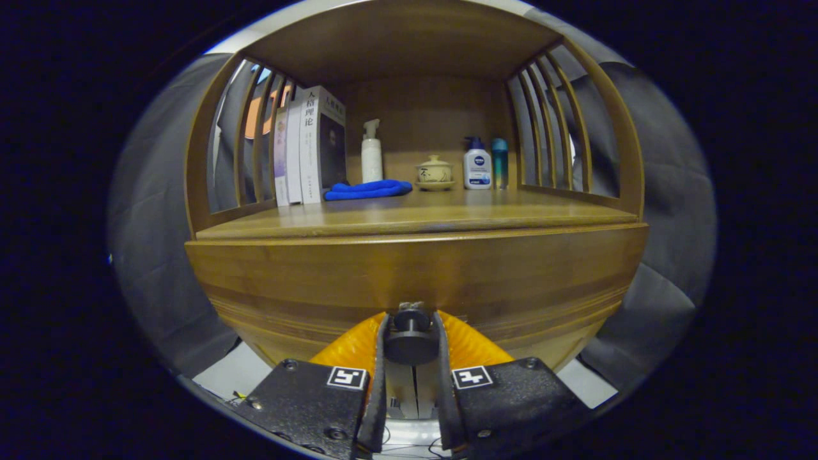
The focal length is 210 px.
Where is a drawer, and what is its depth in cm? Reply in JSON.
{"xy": [415, 280], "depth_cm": 13.2}
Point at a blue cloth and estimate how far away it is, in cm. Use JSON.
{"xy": [369, 190], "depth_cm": 33.3}
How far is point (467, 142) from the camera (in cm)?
42.7
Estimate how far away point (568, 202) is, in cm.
21.3
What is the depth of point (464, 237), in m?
0.124
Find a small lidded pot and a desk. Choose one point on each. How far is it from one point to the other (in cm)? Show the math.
Small lidded pot: pixel (434, 172), depth: about 38.0 cm
Desk: pixel (415, 220), depth: about 13.6 cm
Difference in the image plane: about 13.1 cm
Depth difference = 38.0 - 13.6 = 24.4 cm
Straight-line distance = sqrt(difference in the image plane^2 + depth difference^2) = sqrt(13.1^2 + 24.4^2) = 27.7 cm
